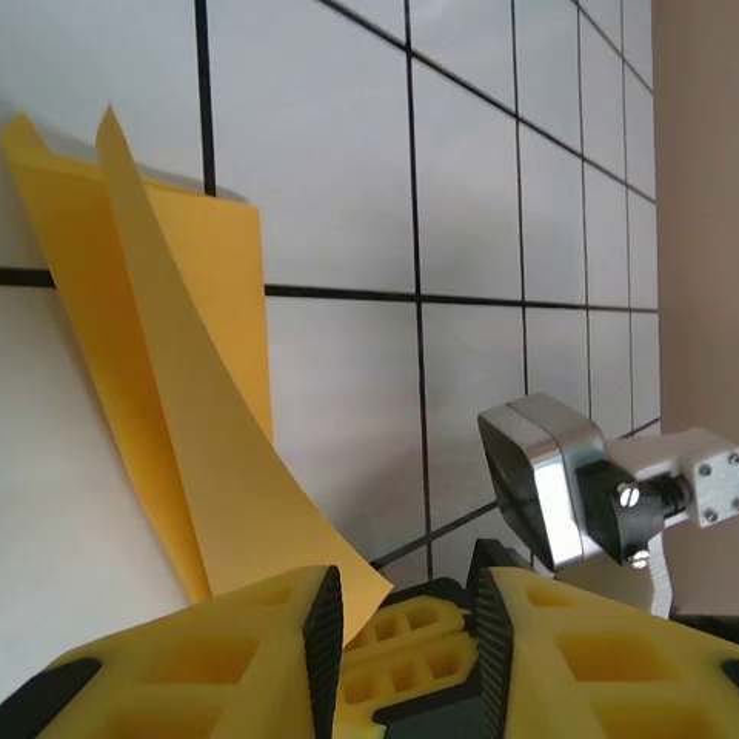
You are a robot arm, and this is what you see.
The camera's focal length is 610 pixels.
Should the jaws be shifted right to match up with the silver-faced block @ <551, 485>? Yes
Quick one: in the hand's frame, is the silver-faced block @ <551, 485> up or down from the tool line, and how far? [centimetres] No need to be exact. 3 cm down
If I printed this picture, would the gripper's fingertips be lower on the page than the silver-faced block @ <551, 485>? Yes
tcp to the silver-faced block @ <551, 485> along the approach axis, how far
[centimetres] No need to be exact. Roughly 7 cm
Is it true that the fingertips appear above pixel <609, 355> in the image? No
